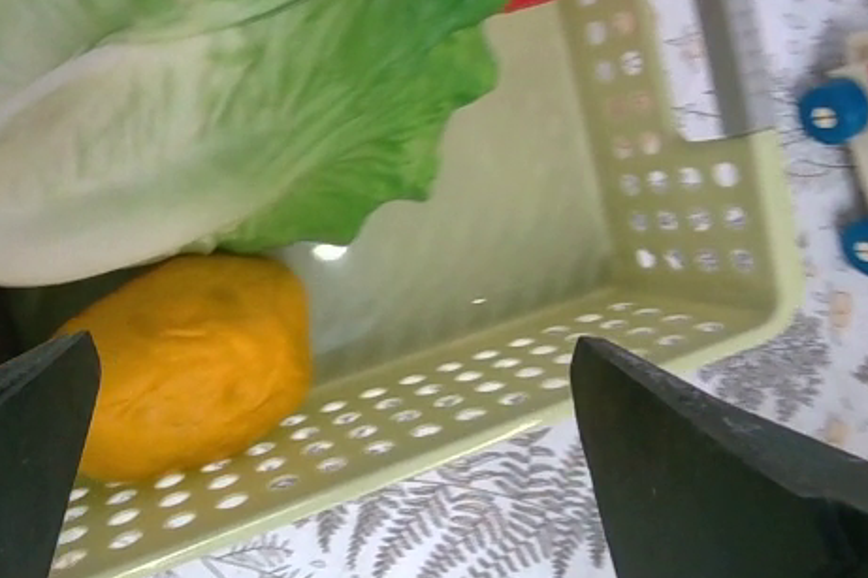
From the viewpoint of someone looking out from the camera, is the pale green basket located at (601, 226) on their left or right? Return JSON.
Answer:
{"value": "right"}
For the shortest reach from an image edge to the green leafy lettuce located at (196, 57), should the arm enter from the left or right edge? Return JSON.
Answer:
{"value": "left"}
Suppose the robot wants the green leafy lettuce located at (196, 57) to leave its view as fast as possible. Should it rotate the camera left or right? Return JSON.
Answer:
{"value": "right"}
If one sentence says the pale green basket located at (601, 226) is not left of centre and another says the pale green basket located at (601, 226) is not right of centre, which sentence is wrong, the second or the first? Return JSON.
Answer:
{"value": "the second"}
